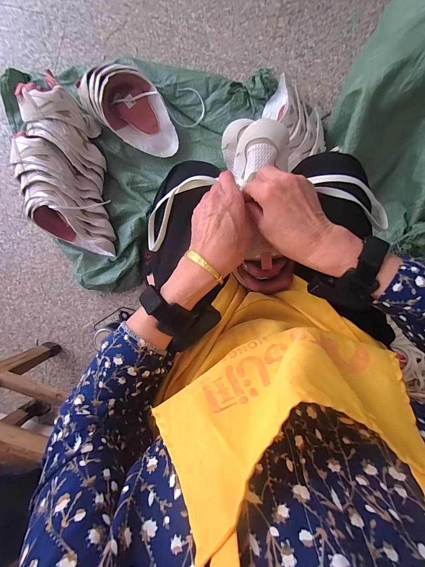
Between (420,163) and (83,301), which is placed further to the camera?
(83,301)

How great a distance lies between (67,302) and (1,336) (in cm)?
25.5

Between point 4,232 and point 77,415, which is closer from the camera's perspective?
point 77,415

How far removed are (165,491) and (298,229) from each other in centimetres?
27.3

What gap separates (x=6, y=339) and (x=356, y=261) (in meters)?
1.02

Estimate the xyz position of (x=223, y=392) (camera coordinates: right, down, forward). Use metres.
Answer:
(0.010, 0.105, 0.254)

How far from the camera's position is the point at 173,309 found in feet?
0.93

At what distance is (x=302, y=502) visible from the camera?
168mm

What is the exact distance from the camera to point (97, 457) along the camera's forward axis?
234mm

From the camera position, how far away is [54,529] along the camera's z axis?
0.19 m

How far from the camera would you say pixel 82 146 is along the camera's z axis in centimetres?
71.5

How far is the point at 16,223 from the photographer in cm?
84.9

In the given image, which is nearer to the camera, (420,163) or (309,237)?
(309,237)

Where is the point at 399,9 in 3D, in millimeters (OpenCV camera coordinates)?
(415, -606, 583)

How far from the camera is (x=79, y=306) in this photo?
83.1 cm

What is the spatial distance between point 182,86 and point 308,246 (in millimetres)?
738

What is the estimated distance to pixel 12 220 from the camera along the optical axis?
85.1 cm

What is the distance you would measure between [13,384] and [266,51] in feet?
3.71

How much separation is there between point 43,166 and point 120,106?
27.5cm

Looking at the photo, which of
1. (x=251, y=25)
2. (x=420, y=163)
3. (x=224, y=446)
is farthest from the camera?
(x=251, y=25)

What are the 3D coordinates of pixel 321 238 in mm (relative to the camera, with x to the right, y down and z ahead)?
(120, -49, 289)

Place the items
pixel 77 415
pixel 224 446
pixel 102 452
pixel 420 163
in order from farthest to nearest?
pixel 420 163
pixel 77 415
pixel 102 452
pixel 224 446

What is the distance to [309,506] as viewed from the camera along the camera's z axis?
16.6 cm
